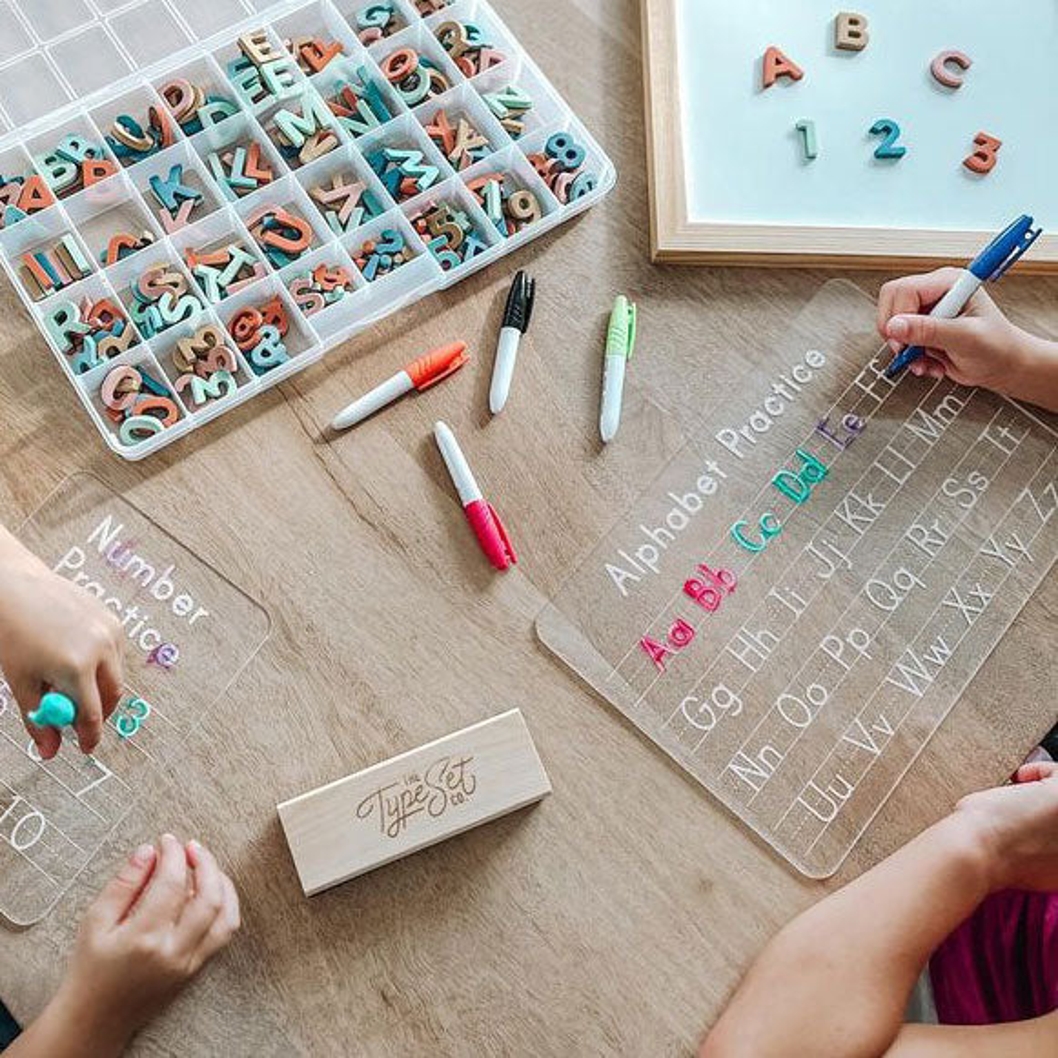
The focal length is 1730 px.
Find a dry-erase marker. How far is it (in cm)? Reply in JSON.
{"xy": [976, 279], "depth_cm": 105.7}
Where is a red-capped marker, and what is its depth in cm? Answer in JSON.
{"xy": [476, 503], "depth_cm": 103.1}
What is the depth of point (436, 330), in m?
1.076
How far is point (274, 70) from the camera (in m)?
1.095
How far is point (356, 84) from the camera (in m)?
1.110
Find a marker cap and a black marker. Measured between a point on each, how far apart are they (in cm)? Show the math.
Marker cap: pixel (490, 534), depth ≈ 102.4 cm
Black marker: pixel (510, 337), depth ≈ 106.5 cm
Gap across the image ≈ 12.1 cm
Depth gap = 106.5 - 102.4 = 4.1 cm
Distance = √(gap across the image² + depth gap²) = √(12.1² + 4.1²) = 12.8 cm
